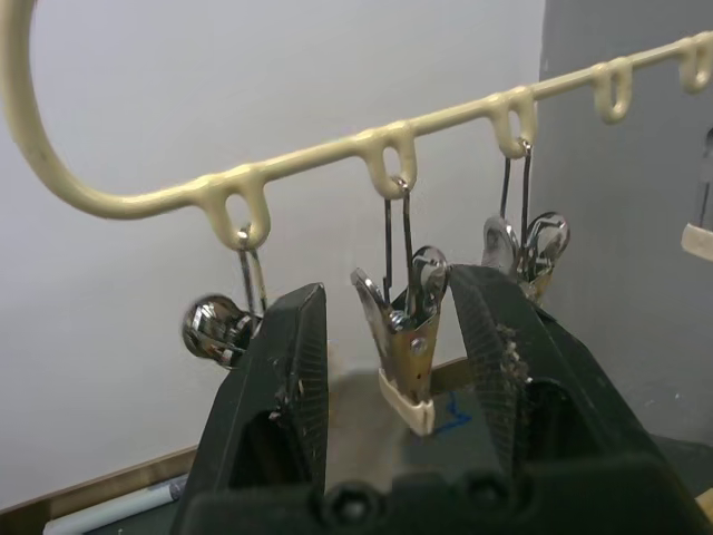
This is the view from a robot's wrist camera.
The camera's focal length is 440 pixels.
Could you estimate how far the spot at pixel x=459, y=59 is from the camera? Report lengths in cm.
64.6
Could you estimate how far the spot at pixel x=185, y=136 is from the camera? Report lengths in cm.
56.3
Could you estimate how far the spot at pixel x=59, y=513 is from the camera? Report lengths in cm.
79.4
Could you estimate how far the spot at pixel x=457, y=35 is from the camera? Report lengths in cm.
62.9
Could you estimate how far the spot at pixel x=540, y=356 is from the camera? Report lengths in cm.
6.9
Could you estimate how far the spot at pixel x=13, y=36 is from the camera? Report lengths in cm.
7.8
